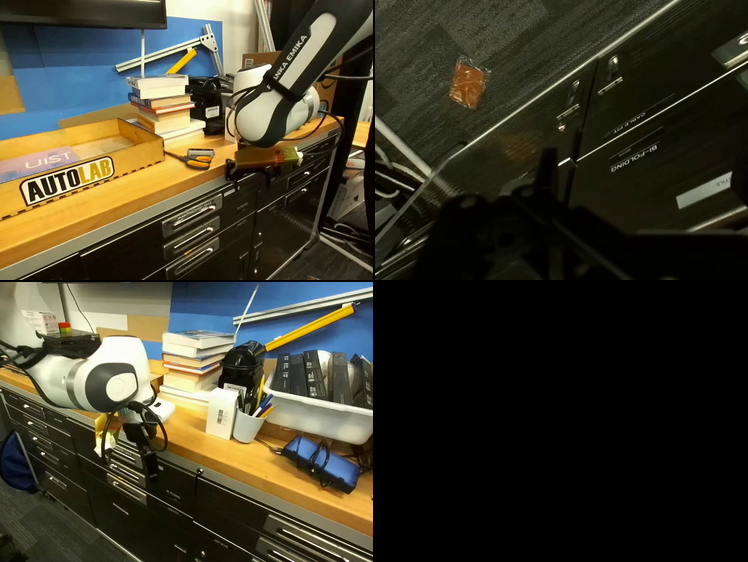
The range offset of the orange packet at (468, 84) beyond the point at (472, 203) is 41.6 in.
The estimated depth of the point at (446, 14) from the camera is 42.1 in.
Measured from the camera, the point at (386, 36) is 44.8 in away.
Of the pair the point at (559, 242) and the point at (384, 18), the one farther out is the point at (384, 18).
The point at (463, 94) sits 46.7 in from the camera.
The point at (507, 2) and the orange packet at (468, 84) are 12.4 in apart.
